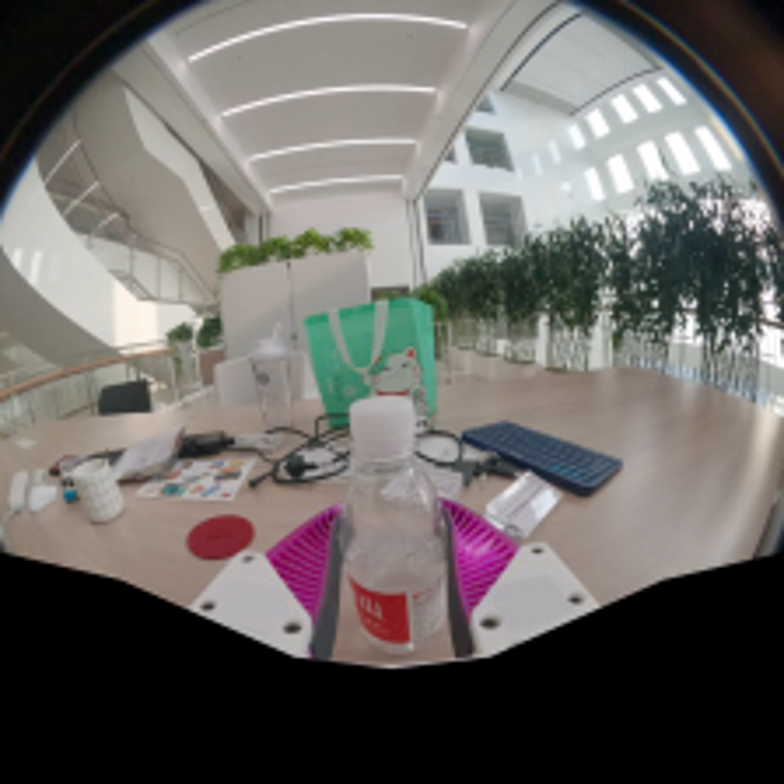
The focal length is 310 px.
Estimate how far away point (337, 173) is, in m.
6.499
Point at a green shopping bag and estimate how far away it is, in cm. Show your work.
Position in the image: (386, 348)
Opposite edges: (315, 369), (431, 362)
Apparent size = √((431 − 315)² + (369 − 362)²) = 116 px
Real size ≈ 23.8 cm
Depth = focal length × real size ÷ apparent size = 310 × 23.8 ÷ 116 = 63.6 cm
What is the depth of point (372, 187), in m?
7.321
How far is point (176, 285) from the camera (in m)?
4.504
